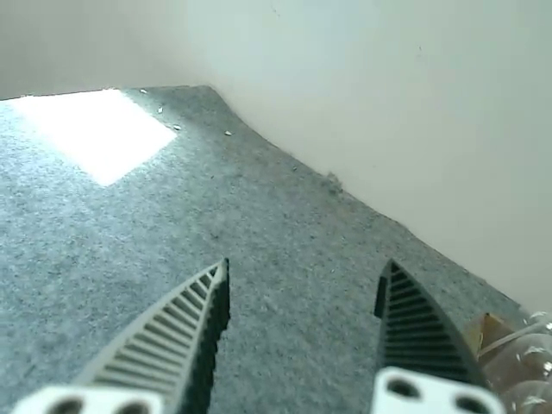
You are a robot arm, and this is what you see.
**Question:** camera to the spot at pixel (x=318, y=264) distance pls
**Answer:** Approx. 382 millimeters.

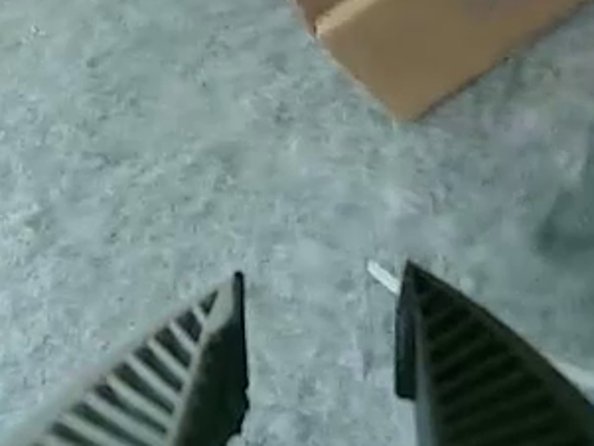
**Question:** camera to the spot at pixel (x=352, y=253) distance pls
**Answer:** Approx. 260 millimeters.

